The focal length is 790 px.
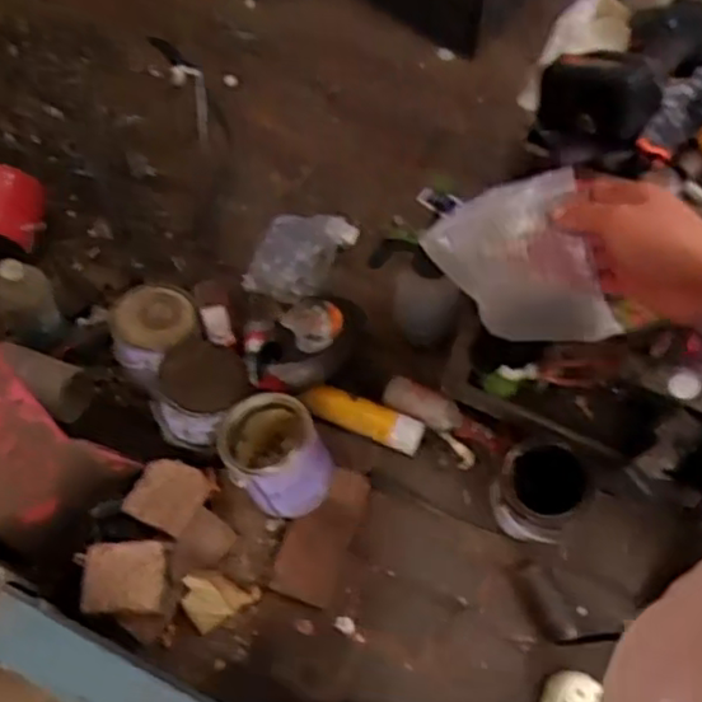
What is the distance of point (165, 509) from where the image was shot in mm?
1286

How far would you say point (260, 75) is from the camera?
5.704 ft

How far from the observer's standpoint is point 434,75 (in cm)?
179.2

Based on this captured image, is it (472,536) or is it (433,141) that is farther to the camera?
(433,141)

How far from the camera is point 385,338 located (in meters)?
1.489

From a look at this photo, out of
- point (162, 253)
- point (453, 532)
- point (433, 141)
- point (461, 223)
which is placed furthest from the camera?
point (433, 141)

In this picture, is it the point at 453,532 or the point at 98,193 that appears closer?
the point at 453,532

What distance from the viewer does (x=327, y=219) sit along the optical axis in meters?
1.625

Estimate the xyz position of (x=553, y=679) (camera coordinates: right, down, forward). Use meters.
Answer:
(0.319, 0.517, 1.261)

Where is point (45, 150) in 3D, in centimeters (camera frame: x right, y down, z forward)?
(-64.6, -42.3, 165.6)

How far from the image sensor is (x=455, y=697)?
4.147 feet

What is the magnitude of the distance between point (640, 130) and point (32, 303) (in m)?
0.993

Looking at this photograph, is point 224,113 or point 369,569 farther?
point 224,113

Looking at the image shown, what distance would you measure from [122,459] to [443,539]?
55.6cm

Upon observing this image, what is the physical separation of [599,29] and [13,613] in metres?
1.041

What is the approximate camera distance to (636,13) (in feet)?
3.050

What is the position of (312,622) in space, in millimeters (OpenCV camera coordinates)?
(-63, 443, 1301)

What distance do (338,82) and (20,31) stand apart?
0.718 meters

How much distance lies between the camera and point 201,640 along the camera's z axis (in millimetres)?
1249

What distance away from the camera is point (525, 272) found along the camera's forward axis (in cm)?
54.2

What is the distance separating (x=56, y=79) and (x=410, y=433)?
1.005 metres

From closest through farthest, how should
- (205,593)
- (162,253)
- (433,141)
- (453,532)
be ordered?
(205,593) → (453,532) → (162,253) → (433,141)

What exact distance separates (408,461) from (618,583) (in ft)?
1.338
